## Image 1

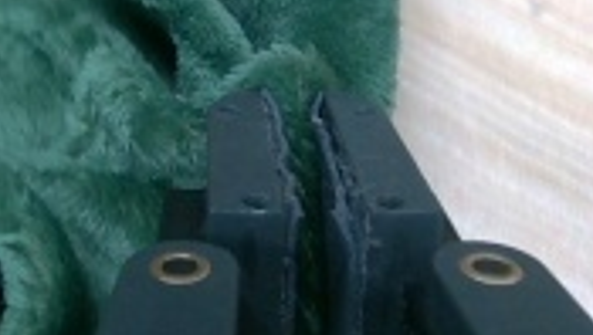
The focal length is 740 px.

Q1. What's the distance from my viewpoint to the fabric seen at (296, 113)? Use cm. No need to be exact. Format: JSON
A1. {"value_cm": 10}

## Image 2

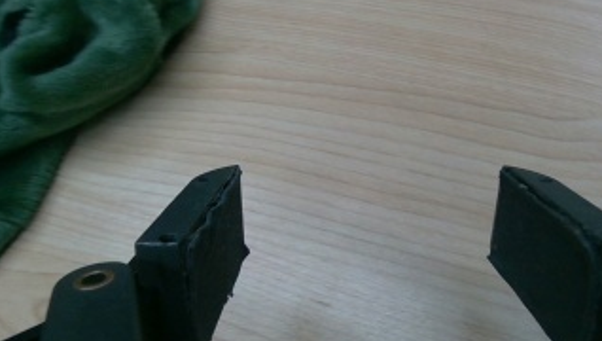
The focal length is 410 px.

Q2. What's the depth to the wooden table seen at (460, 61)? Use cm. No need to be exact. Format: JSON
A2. {"value_cm": 17}

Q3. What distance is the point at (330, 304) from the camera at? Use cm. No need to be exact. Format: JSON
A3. {"value_cm": 13}

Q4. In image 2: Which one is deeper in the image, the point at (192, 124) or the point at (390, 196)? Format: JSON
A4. {"value": "point at (192, 124)"}

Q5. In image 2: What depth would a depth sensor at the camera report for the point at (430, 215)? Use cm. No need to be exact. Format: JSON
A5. {"value_cm": 14}

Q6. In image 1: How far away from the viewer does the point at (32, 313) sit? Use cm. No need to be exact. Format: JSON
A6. {"value_cm": 9}

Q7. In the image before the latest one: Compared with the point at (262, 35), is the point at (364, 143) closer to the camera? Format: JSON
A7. {"value": true}

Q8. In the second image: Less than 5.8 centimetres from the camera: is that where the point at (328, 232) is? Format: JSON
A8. {"value": false}

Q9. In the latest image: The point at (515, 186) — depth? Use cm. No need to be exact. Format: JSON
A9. {"value_cm": 9}

